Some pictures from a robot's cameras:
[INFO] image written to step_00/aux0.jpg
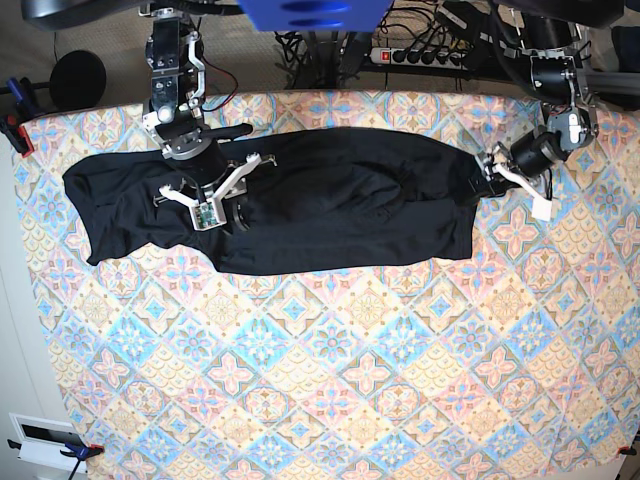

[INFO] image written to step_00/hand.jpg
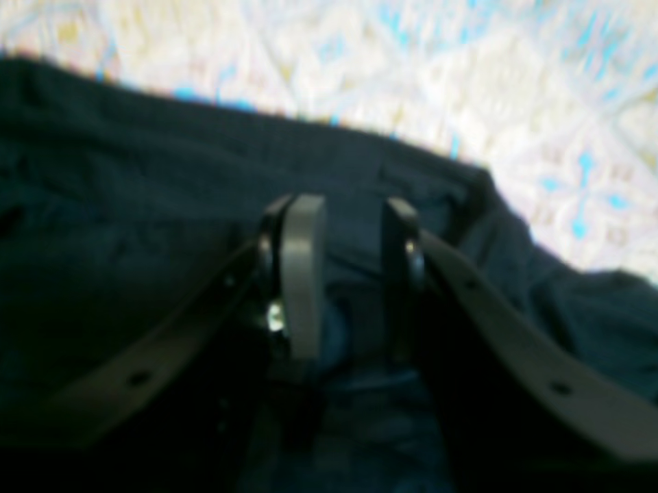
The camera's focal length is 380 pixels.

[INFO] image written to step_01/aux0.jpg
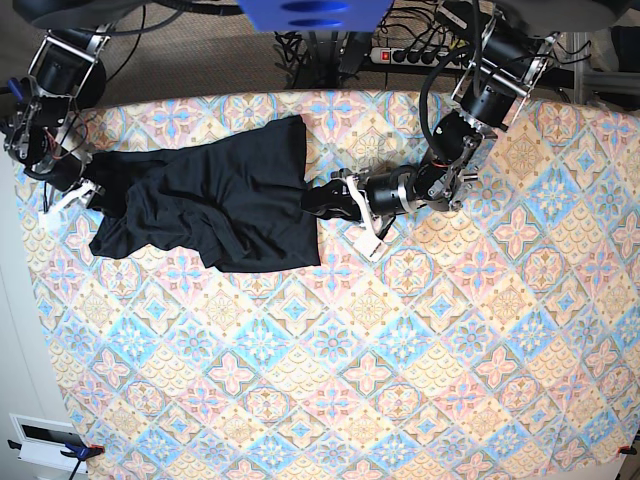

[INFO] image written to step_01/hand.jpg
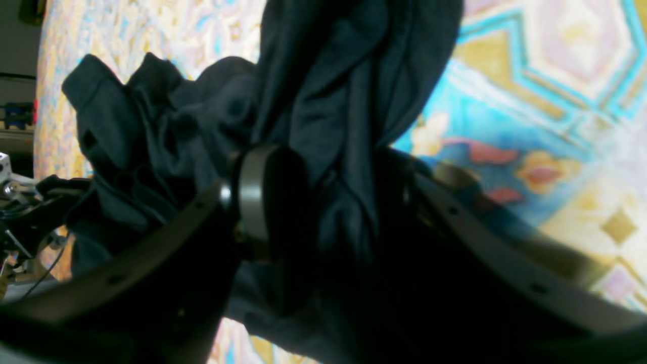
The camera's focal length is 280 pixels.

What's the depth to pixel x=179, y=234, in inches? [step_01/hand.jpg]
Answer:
2.7 inches
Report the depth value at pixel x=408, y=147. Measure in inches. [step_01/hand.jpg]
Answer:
4.0 inches
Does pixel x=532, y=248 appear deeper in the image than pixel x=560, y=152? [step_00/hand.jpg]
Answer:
no
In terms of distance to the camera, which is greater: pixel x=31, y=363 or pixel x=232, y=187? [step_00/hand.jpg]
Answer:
pixel x=232, y=187
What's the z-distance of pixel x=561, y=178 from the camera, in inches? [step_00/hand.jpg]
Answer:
8.9 inches
